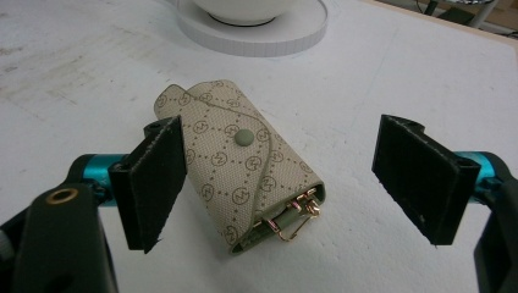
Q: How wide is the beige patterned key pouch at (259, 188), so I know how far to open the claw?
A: about 5.4 cm
